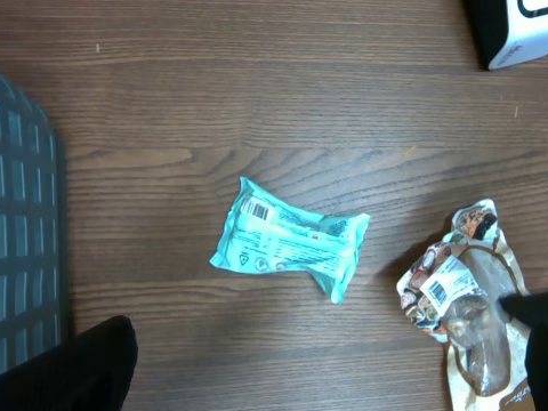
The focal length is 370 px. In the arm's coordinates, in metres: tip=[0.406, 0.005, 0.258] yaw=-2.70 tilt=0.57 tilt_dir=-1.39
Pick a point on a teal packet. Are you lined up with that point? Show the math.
Teal packet: pixel (280, 239)
Spot straight below the gripper: (281, 270)
Offset right in the image ≈ -0.002 m
Offset up in the image ≈ 0.028 m
Image right, in the arm's axes = (cos(yaw), sin(yaw)) = (cos(-2.70), sin(-2.70)) = (-0.904, -0.427)
Image up, in the arm's axes = (-sin(yaw), cos(yaw)) = (0.427, -0.904)
Move = offset right * image right + offset up * image up = -0.002 * (-0.904, -0.427) + 0.028 * (0.427, -0.904) = (0.014, -0.024) m
Target = tip + move = (0.406, 0.005) + (0.014, -0.024) = (0.420, -0.019) m
Distance to move = sqrt(0.014^2 + (-0.024)^2) = 0.028 m
Lined up (within 0.02 m)? 0.028 >= 0.02, so no
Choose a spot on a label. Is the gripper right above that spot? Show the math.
Label: pixel (450, 283)
Spot straight below the gripper: (281, 270)
Offset right in the image ≈ 0.142 m
Offset up in the image ≈ -0.010 m
Image right, in the arm's axes = (cos(yaw), sin(yaw)) = (cos(-2.70), sin(-2.70)) = (-0.904, -0.427)
Image up, in the arm's axes = (-sin(yaw), cos(yaw)) = (0.427, -0.904)
Move = offset right * image right + offset up * image up = 0.142 * (-0.904, -0.427) + (-0.010) * (0.427, -0.904) = (-0.133, -0.052) m
Target = tip + move = (0.406, 0.005) + (-0.133, -0.052) = (0.273, -0.047) m
Distance to move = sqrt((-0.133)^2 + (-0.052)^2) = 0.143 m
Lined up (within 0.02 m)? 0.143 >= 0.02, so no
